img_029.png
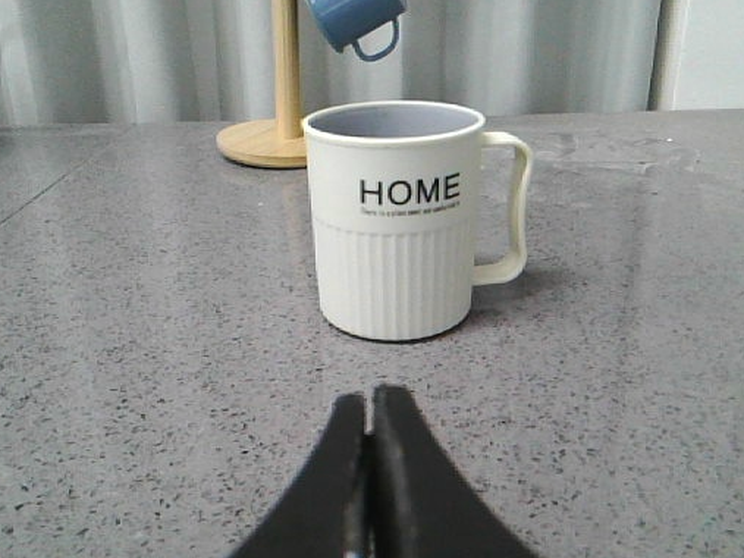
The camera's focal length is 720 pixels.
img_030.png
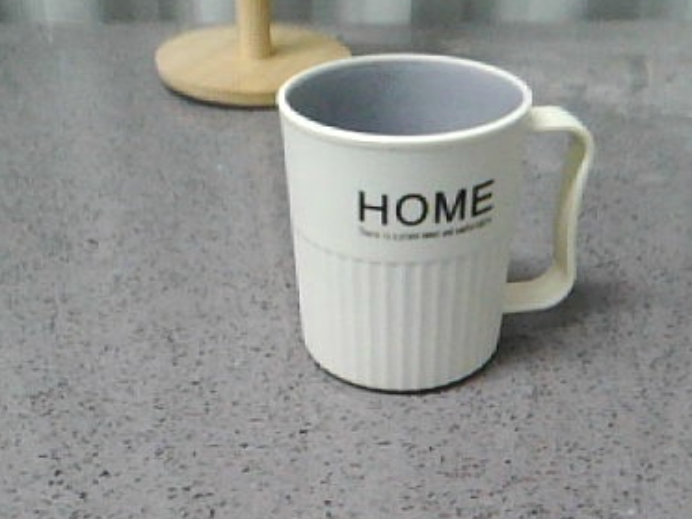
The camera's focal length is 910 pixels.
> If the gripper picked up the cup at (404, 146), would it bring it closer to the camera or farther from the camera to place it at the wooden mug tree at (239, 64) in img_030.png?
farther
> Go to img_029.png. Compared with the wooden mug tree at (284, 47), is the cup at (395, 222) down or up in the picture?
down
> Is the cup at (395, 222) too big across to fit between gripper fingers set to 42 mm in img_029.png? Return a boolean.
true
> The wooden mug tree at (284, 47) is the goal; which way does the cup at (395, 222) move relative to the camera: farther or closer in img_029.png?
farther
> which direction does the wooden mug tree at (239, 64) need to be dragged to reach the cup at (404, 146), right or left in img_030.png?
right
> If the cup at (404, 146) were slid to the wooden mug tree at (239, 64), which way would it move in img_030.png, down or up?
up
